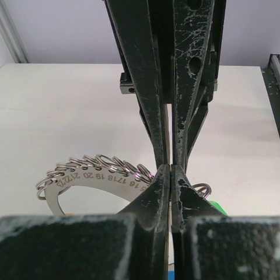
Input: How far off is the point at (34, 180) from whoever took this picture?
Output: Somewhere near 15.8 inches.
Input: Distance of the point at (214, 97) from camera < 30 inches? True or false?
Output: True.
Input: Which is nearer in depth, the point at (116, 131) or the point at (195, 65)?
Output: I'd say the point at (195, 65).
